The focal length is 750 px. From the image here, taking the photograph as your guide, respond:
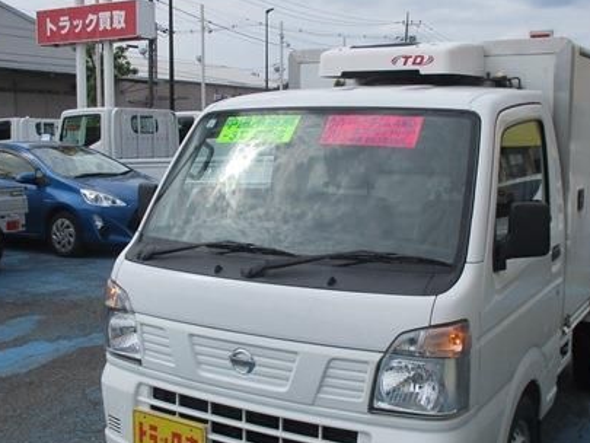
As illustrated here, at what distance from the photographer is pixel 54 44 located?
19.9 meters

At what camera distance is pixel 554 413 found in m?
4.66

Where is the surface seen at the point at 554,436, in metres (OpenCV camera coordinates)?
(1.50, 1.24, 4.31)

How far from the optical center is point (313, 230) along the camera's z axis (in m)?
3.00

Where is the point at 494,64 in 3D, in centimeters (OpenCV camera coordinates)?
(102, -80, 380)

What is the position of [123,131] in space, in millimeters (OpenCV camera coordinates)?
(-3389, -1768, 14856)

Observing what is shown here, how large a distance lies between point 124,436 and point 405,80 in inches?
85.5

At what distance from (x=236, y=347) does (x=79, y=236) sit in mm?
7643

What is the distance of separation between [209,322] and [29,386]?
281 centimetres

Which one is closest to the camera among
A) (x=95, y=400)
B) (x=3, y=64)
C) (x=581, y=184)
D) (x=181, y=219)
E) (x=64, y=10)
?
(x=181, y=219)

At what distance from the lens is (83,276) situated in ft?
28.9

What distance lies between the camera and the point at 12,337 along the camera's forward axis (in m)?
6.29

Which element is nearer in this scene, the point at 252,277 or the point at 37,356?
the point at 252,277

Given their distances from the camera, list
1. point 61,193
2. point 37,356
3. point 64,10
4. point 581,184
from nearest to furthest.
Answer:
point 581,184
point 37,356
point 61,193
point 64,10

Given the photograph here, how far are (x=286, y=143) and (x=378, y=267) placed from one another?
80cm

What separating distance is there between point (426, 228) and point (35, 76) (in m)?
36.7

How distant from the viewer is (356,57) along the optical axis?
3927 millimetres

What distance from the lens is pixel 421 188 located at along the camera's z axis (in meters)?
2.95

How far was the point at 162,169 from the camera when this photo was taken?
43.4ft

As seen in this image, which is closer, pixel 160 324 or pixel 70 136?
pixel 160 324

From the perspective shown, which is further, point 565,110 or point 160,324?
point 565,110

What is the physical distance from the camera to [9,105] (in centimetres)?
3533

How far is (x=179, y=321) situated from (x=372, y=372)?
0.81 metres
